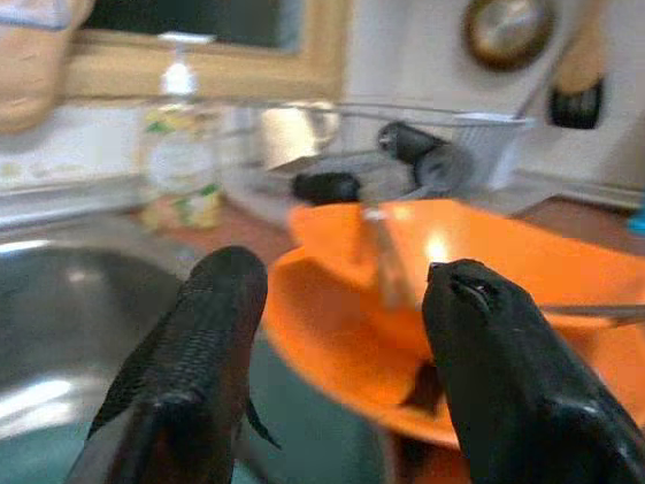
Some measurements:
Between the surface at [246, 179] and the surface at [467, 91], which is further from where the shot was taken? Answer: The surface at [467, 91]
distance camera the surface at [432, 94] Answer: 86.7 cm
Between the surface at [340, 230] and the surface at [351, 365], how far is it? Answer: 9.2 cm
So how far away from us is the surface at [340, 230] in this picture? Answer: 29.6 cm
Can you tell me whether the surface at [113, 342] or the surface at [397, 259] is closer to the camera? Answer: The surface at [397, 259]
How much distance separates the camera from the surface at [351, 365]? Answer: 23.5 cm
